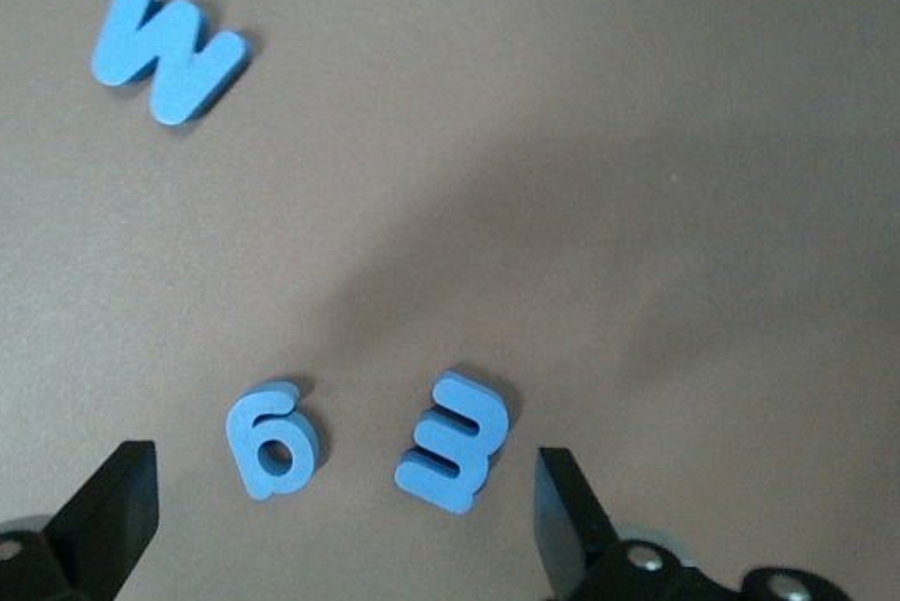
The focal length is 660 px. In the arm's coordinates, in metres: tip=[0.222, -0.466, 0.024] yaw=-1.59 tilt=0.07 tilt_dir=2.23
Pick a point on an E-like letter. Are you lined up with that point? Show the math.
E-like letter: at (451, 440)
Where the gripper would land: (360, 424)
Offset right in the picture: about 0.027 m
Offset up in the picture: about 0.000 m
Picture right, in the arm's axes = (cos(yaw), sin(yaw)) = (cos(-1.59), sin(-1.59)) = (-0.019, -1.000)
Picture up, in the arm's axes = (-sin(yaw), cos(yaw)) = (1.000, -0.019)
Move = offset right * picture right + offset up * picture up = 0.027 * (-0.019, -1.000) + 0.000 * (1.000, -0.019) = (-0.001, -0.027) m
Target = tip + move = (0.222, -0.466) + (-0.001, -0.027) = (0.221, -0.493) m
Length of the move = sqrt((-0.001)^2 + (-0.027)^2) = 0.027 m
Lined up (within 0.02 m)? 0.027 >= 0.02, so no
